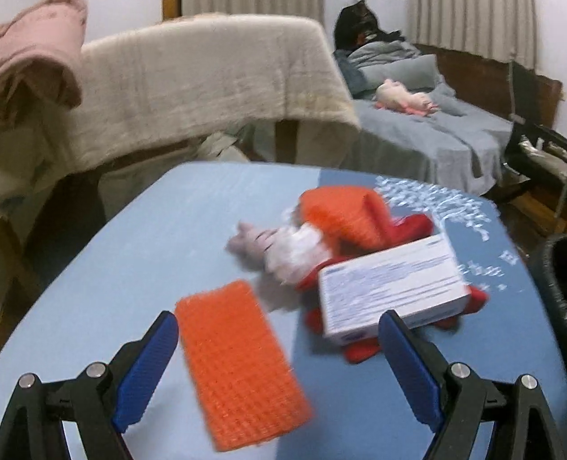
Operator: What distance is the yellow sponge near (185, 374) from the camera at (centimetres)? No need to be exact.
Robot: no yellow sponge in this image
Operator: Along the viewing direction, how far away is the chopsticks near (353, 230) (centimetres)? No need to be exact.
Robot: chopsticks not visible
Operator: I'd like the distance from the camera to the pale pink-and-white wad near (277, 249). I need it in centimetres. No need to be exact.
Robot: 21 cm
